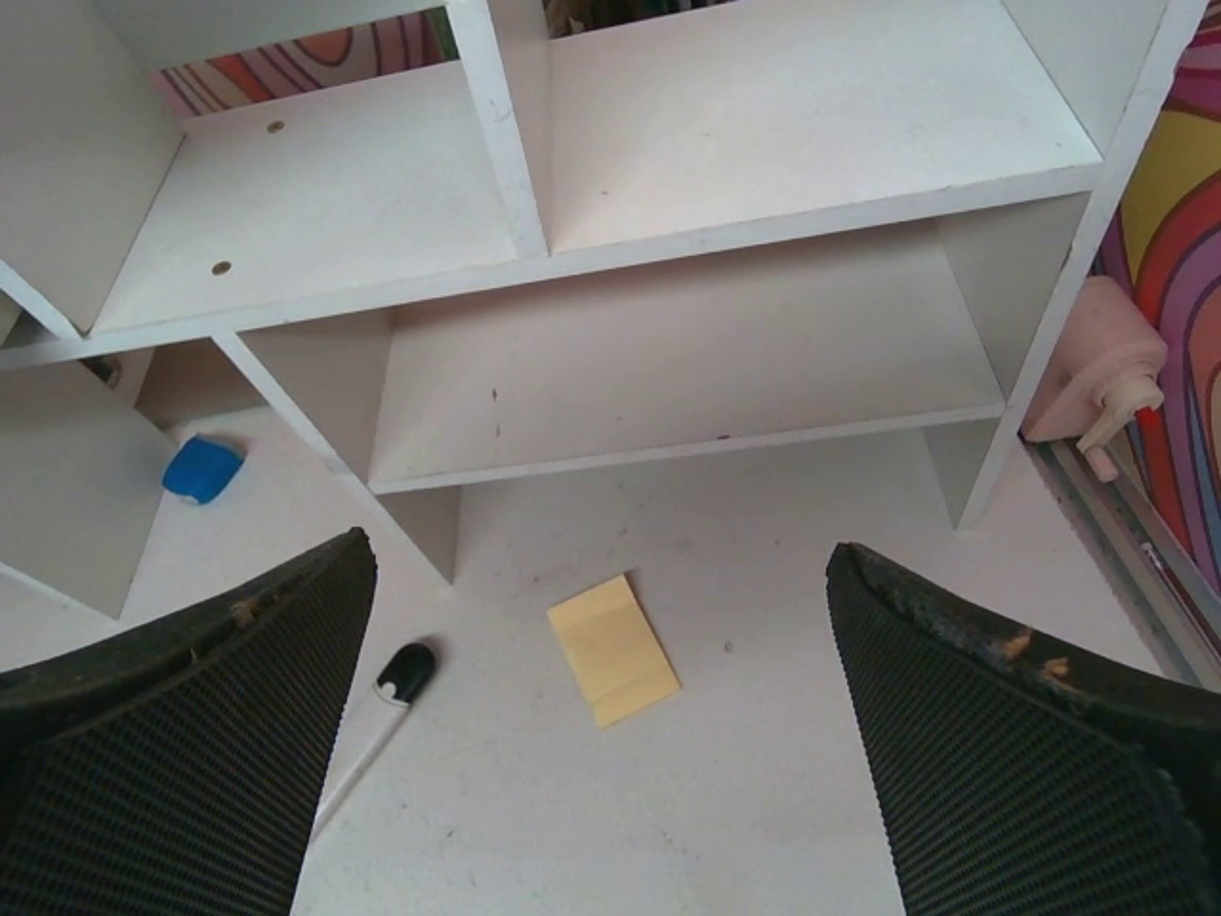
Would a 4 centimeters slot accommodate the small yellow sticky note widthwise? Answer yes or no.
Answer: No.
How long is the small yellow sticky note from one end to the other?
Answer: Estimated 7.7 centimeters.
